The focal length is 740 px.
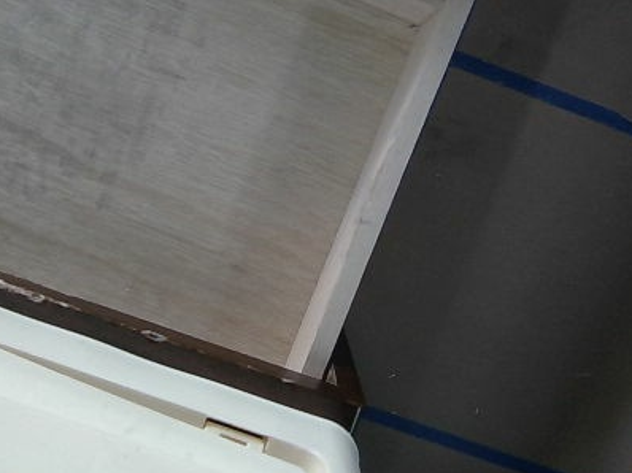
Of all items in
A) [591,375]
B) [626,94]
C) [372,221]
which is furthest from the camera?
[591,375]

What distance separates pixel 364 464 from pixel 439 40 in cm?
30.8

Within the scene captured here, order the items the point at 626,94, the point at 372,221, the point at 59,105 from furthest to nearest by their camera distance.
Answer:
1. the point at 626,94
2. the point at 59,105
3. the point at 372,221

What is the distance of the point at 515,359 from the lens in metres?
0.495

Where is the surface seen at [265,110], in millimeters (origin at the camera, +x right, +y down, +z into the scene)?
(-24, -59, 344)

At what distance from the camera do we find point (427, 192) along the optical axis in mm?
470

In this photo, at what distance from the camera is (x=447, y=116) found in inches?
18.16

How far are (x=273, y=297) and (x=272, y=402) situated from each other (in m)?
0.089

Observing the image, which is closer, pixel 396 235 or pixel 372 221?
pixel 372 221

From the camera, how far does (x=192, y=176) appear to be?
0.343 m

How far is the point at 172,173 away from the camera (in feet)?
1.122

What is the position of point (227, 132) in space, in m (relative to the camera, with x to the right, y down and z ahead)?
(-0.041, -0.049, 0.343)

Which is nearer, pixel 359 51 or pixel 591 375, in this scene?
pixel 359 51

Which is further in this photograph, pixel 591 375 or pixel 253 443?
pixel 591 375

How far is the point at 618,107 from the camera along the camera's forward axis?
0.465 m

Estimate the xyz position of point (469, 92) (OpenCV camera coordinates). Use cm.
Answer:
(9.4, -8.9, 45.9)

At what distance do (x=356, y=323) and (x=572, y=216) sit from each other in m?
0.153

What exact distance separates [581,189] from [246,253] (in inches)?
9.41

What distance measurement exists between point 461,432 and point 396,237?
0.142 m

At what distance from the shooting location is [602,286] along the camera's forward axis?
1.599 ft

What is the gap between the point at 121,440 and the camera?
0.668 feet

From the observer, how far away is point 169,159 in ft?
1.120

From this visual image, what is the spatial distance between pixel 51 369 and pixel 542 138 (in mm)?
339
